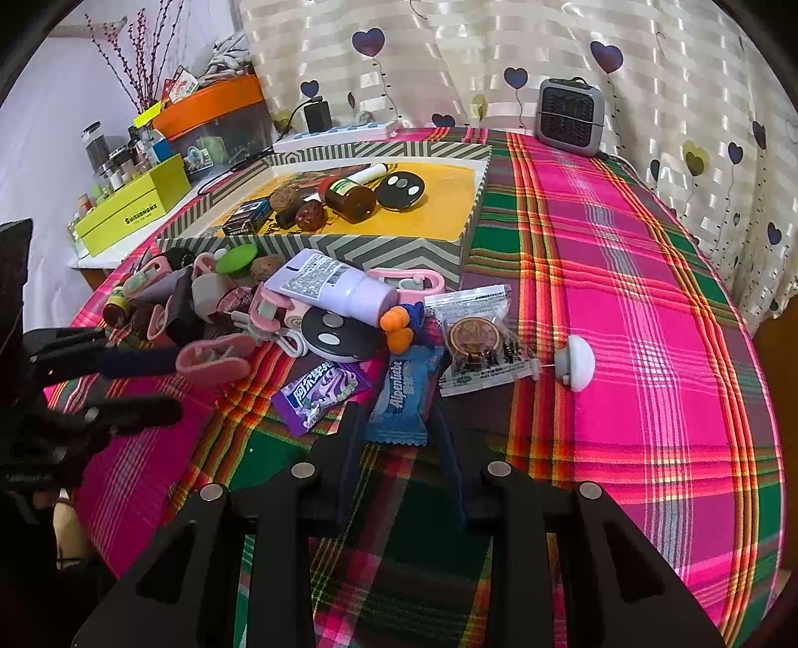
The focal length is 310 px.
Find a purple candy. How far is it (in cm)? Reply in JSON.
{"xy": [319, 389], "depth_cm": 13.4}
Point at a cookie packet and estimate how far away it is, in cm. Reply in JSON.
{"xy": [474, 339], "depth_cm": 13.9}
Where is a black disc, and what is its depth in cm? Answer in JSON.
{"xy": [339, 334], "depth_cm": 14.2}
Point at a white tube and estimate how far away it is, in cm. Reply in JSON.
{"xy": [329, 289], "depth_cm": 14.6}
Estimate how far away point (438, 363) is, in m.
0.14
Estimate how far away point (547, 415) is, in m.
0.12
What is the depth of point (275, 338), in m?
0.16
